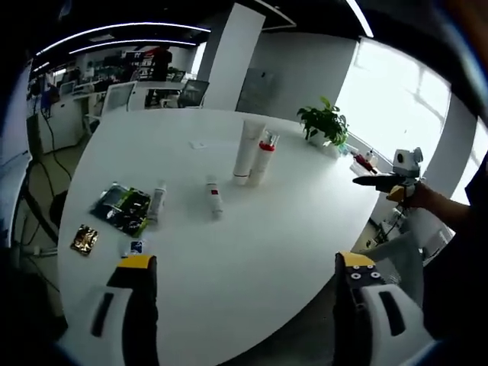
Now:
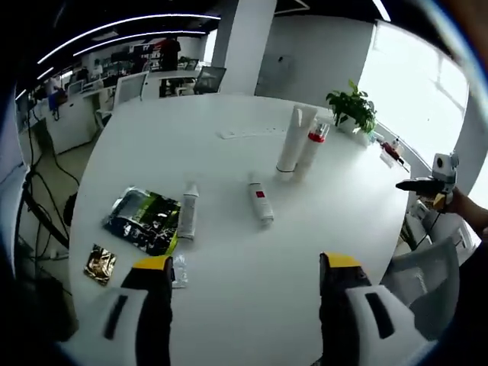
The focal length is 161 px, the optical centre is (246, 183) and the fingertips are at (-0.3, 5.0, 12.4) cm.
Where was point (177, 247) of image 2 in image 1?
[146, 228]
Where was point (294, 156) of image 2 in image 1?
[248, 163]
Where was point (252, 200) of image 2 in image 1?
[208, 197]
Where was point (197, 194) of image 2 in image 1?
[164, 189]
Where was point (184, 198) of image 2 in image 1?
[154, 192]
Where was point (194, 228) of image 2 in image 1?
[159, 212]
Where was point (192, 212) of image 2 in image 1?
[159, 201]
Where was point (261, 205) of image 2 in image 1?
[214, 200]
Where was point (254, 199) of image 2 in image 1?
[209, 196]
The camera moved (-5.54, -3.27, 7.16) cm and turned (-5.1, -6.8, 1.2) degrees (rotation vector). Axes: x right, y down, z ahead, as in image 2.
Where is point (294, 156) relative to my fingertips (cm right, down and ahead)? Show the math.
Match in image 1: (248, 163)
Lens distortion: too large to triangulate
Depth by eye ≈ 33.7 cm
Right of the camera ≈ 10.4 cm
Down from the camera ≈ -5.7 cm
From the fingertips = (right, down, depth) − fingertips = (10.4, -5.7, 33.7) − (-0.3, 5.0, 12.4) = (10.7, -10.7, 21.3) cm
Between the fingers? no
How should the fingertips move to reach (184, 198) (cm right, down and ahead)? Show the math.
Match in image 1: (154, 192)
Lens distortion: noticeable, but triangulation still works here
With the camera's turn undone = (154, 192) rotated by (5.1, 6.8, -1.2) degrees = (178, 179)
Disparity in y = 179 − 198 = -19 px
Pixels from centre = 179 − 183 = -4 px
Depth = (focal length × move down − pixels from centre × move ahead) ÷ disparity = (161 × (-3.27) − (-4) × 7.16) ÷ (-19) = (-526.47 − (-28.64)) ÷ (-19) = -497.83 ÷ (-19) = 26.2 cm
Right of the camera ≈ -10.8 cm
Down from the camera ≈ 2.7 cm
From the fingertips = (right, down, depth) − fingertips = (-10.8, 2.7, 26.2) − (-0.3, 5.0, 12.4) = (-10.5, -2.3, 13.8) cm
Between the fingers? no
